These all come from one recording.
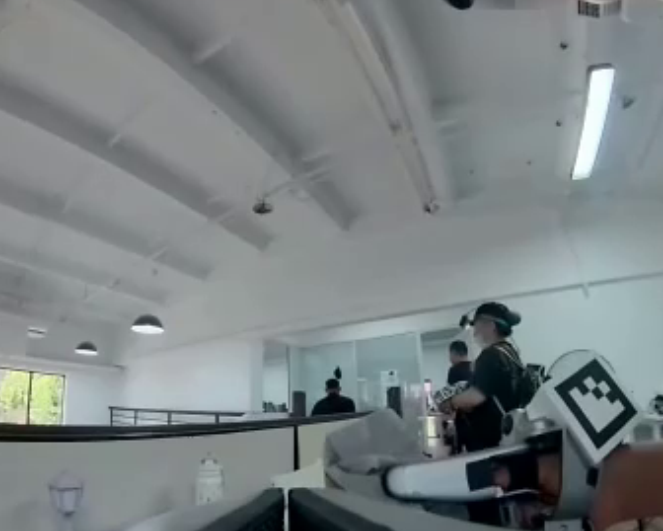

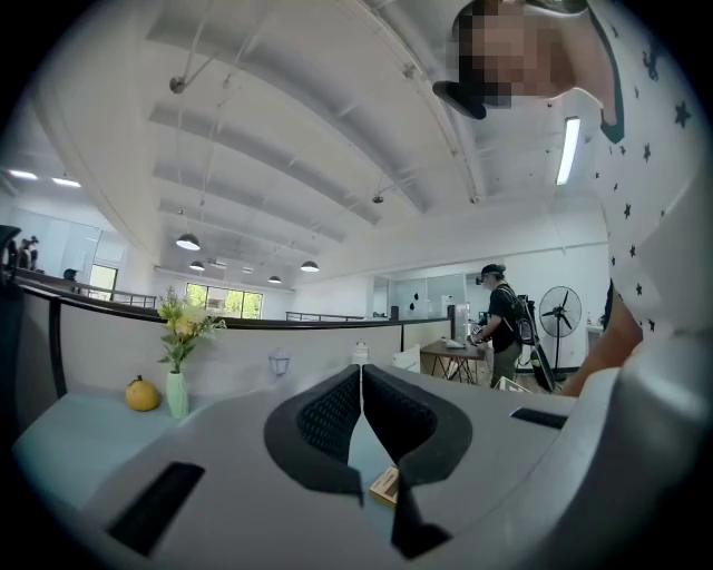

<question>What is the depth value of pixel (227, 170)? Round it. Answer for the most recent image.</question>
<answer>254 cm</answer>
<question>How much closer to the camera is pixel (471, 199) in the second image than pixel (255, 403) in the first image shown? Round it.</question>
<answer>137 cm</answer>
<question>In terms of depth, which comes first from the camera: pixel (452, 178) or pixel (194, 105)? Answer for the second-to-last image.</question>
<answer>pixel (194, 105)</answer>
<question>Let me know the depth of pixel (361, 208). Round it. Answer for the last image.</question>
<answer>422 cm</answer>
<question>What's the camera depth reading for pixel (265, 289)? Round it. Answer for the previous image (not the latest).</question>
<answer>498 cm</answer>
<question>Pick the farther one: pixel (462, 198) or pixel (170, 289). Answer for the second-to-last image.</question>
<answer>pixel (170, 289)</answer>
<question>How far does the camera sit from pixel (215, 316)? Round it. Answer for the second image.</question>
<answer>40 cm</answer>
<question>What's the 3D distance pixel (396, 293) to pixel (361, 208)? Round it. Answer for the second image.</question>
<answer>287 cm</answer>
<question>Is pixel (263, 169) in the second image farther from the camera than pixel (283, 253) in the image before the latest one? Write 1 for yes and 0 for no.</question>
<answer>0</answer>
